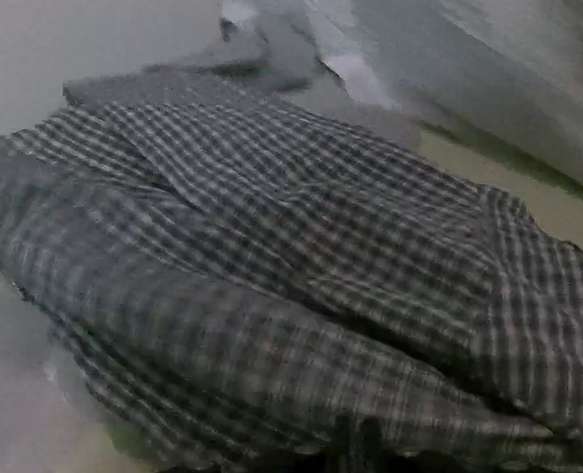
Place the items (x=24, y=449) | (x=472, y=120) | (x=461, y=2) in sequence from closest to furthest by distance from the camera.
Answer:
(x=24, y=449) < (x=461, y=2) < (x=472, y=120)

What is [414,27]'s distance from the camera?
1.586ft

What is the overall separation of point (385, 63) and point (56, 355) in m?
0.46

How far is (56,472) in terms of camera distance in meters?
0.27

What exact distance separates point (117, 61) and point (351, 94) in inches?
11.24

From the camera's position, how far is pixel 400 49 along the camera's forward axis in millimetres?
517

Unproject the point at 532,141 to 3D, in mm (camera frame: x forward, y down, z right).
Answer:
(476, -111, 255)

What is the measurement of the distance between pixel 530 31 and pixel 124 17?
440mm

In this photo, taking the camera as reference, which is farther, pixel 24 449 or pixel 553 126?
pixel 553 126

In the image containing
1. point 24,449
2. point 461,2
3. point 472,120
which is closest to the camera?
point 24,449

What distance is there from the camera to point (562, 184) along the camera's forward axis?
1.605 feet

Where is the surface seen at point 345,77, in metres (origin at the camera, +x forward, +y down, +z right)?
(0.584, -0.200, 0.062)

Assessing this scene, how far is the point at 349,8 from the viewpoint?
1.748ft

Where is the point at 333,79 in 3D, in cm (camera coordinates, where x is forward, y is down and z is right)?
(58.6, -19.8, 4.8)

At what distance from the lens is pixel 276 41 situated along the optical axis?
0.60 meters

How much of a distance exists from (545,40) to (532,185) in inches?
6.43

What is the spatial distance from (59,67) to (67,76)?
0.02 meters

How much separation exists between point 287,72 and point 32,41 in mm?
314

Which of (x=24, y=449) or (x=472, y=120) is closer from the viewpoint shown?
(x=24, y=449)

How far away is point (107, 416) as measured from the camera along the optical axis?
301mm

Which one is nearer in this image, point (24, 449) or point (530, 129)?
point (24, 449)

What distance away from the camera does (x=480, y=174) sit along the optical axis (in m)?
0.50

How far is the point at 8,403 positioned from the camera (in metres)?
0.31
